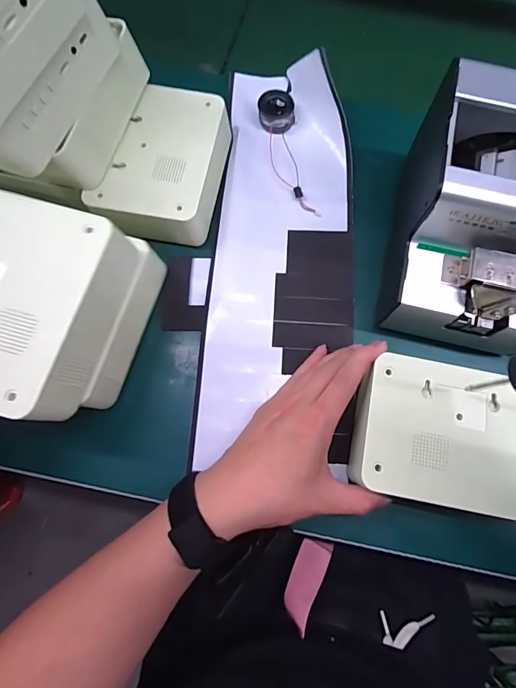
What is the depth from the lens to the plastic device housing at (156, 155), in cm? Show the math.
Opposite edges: (175, 88), (138, 237)
Real span parallel to the image plane ~ 15.0 cm
Span in pixels = sqrt((175 - 138)**2 + (237 - 88)**2) = 154 px
Focal length ~ 400 px
Distance = focal length * real span / span in pixels = 400 * 15.0 / 154 = 39.0 cm
